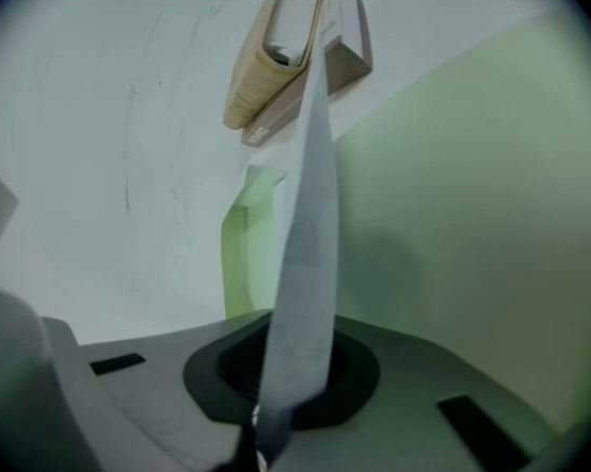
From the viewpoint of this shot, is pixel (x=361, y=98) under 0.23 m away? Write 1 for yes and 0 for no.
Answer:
1
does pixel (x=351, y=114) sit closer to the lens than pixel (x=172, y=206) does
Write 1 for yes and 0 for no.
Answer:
1
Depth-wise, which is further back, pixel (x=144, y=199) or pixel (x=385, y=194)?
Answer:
pixel (x=144, y=199)
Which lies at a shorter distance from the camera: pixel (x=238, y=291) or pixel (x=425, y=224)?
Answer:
pixel (x=425, y=224)
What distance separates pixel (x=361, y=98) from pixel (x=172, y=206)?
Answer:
~0.468 m
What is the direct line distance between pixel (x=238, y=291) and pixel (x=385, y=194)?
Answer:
~0.335 m
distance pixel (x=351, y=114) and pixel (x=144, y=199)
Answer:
~0.488 m
